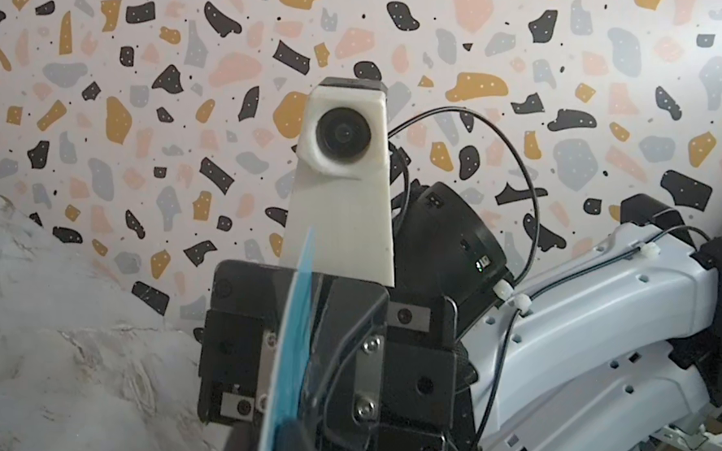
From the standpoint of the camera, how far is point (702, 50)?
2.294 ft

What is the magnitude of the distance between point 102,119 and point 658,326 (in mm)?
655

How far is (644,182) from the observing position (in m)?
0.740

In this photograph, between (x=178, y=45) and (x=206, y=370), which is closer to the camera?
(x=206, y=370)

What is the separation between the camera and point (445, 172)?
741 millimetres

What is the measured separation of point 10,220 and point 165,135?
0.220 m

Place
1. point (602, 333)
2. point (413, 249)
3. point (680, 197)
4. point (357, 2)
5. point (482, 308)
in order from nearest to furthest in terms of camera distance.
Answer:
point (413, 249), point (482, 308), point (602, 333), point (357, 2), point (680, 197)

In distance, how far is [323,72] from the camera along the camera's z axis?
2.324ft

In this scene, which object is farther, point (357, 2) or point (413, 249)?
point (357, 2)

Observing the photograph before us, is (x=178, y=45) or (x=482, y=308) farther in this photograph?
(x=178, y=45)

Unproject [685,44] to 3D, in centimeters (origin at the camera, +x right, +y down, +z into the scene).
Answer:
(37.0, -20.4, 69.9)

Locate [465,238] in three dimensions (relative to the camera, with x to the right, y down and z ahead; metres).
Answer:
(0.051, 0.005, 0.308)

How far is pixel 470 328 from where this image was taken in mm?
353

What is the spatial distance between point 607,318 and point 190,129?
535 millimetres

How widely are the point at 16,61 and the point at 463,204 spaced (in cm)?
68.0

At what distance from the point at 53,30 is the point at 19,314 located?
14.87 inches

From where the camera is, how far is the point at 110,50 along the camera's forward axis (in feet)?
2.252

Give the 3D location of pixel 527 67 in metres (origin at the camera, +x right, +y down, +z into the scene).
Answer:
(0.200, -0.188, 0.712)

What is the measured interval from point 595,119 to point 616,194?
9.0 cm

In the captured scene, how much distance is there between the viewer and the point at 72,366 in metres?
0.517

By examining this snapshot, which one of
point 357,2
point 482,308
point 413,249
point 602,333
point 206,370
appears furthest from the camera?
point 357,2

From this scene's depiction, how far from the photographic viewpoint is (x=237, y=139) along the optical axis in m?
0.724

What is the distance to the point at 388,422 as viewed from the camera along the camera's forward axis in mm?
229
